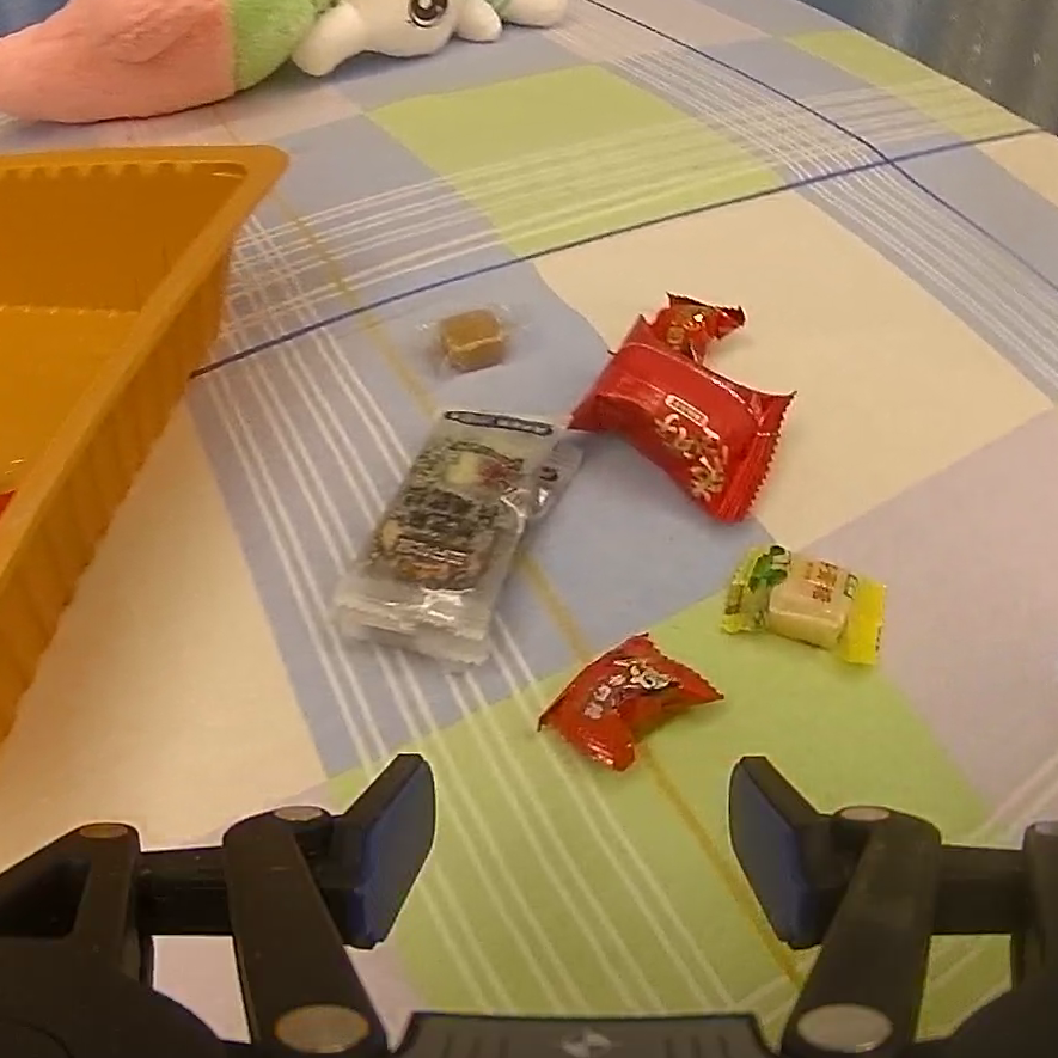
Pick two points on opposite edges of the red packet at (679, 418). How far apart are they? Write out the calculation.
True size ~ 5.9 cm
Endpoints: (597, 377), (769, 464)
Apparent size = sqrt((769 - 597)**2 + (464 - 377)**2) = 193 px
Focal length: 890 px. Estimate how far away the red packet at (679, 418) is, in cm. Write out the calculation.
Distance from the camera = focal length * true size / apparent size = 890 * 5.9 / 193 = 27.2 cm
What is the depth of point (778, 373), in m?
0.31
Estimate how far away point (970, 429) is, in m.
0.30
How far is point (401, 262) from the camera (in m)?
0.35
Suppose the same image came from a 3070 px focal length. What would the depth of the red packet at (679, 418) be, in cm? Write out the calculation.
Distance from the camera = focal length * true size / apparent size = 3070 * 5.9 / 193 = 93.8 cm
